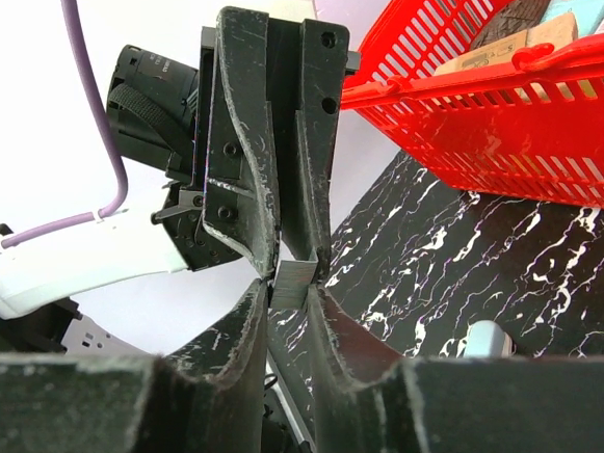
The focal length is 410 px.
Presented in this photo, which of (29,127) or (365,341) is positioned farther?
(29,127)

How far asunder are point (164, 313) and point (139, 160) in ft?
1.896

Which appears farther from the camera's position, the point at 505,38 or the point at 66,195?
the point at 66,195

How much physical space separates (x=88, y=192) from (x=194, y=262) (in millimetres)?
422

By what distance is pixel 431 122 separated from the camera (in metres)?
0.448

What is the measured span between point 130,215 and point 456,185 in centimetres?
45.4

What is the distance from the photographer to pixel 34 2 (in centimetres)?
54.5

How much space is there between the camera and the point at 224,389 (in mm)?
48

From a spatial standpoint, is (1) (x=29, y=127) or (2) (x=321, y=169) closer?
(2) (x=321, y=169)

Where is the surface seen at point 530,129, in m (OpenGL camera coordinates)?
(0.201, 0.085, -0.362)

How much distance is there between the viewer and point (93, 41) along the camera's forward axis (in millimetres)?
603

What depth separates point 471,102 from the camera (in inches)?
14.58

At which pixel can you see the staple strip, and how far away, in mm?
(297, 278), 134 mm

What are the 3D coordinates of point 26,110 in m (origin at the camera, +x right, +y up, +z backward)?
(-0.398, 0.168, -0.579)

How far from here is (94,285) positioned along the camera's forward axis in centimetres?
33.9

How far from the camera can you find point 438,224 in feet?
1.976

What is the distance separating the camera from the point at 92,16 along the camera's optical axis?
59.3 cm

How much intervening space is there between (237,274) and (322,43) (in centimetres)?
66.9
